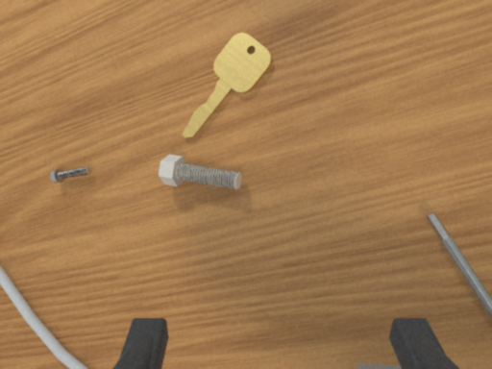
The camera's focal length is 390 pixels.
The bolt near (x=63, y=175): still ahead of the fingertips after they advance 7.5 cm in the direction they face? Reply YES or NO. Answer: YES
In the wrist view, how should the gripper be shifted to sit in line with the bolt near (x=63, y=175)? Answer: left by 10.5 cm, then up by 0.3 cm
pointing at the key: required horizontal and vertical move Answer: left by 1.6 cm, then up by 5.4 cm
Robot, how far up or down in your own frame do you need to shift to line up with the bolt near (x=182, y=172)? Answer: up by 1.5 cm
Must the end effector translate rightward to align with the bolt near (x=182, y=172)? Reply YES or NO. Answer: NO
